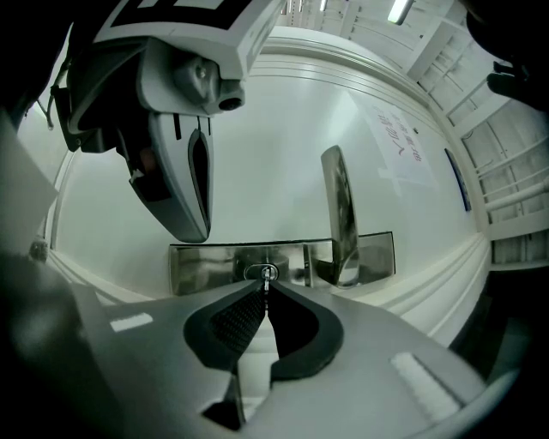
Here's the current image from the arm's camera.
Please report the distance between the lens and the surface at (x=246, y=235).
Roughly 15.7 cm.

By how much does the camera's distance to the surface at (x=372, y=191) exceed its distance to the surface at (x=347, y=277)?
By about 8.7 cm.

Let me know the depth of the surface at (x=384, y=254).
15.5 cm from the camera.

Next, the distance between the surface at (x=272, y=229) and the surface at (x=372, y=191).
~17.5 cm

